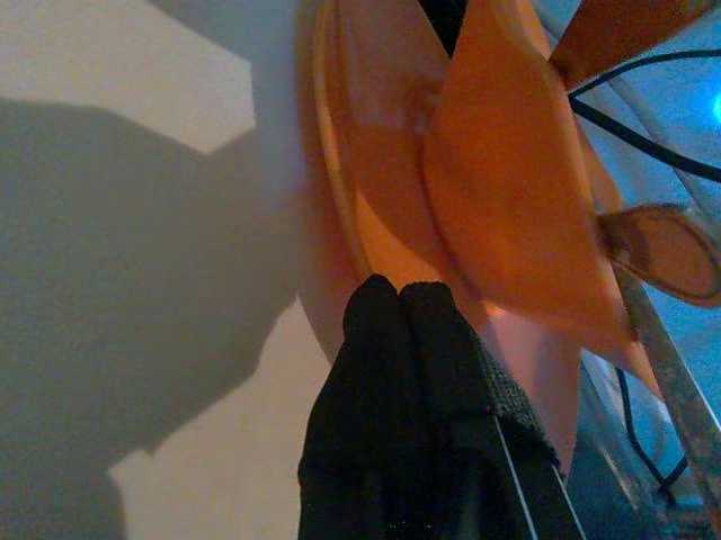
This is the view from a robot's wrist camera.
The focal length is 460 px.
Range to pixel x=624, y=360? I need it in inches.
Roughly 4.7 in.
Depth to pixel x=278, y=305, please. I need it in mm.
Somewhere near 113 mm.
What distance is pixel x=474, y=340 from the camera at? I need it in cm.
Approximately 7.5 cm.
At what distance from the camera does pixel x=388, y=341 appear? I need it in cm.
I'd estimate 7.1 cm.
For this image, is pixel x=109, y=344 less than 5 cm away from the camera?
no
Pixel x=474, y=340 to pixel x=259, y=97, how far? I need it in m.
Around 0.099 m.
